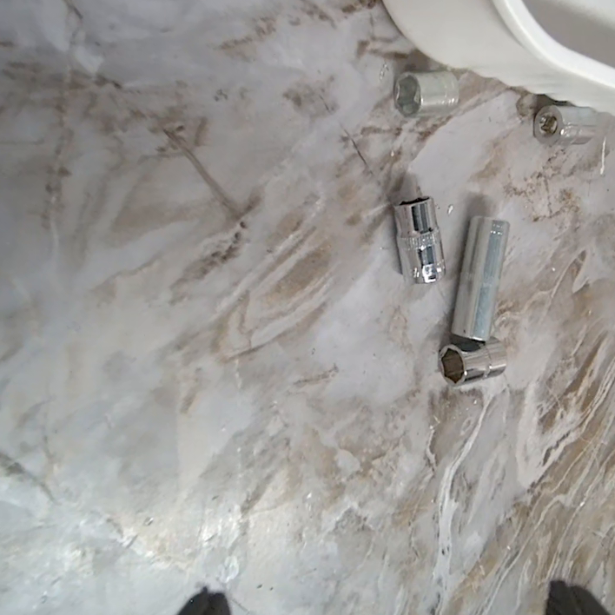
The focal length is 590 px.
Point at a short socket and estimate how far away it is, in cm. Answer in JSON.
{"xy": [418, 242], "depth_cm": 21.6}
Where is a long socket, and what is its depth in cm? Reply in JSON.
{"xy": [480, 277], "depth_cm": 23.7}
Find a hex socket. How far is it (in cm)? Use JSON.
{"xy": [471, 363], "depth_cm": 25.6}
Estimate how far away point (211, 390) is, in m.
0.188
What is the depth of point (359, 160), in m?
0.211
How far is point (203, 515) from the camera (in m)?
0.191
